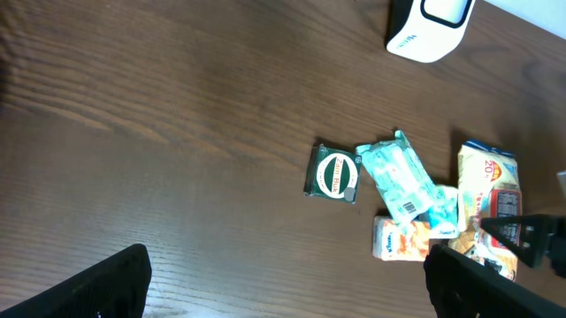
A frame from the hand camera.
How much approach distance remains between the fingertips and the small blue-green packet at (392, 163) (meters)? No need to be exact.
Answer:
~0.26m
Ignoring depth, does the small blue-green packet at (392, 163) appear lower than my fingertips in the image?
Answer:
no
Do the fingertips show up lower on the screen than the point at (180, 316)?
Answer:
no
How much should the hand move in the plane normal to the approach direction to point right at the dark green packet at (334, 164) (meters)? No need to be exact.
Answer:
right by 0.06m, down by 0.09m
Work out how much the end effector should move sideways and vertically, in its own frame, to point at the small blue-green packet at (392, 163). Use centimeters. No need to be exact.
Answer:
right by 14cm, down by 10cm
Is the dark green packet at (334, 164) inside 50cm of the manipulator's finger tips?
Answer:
yes
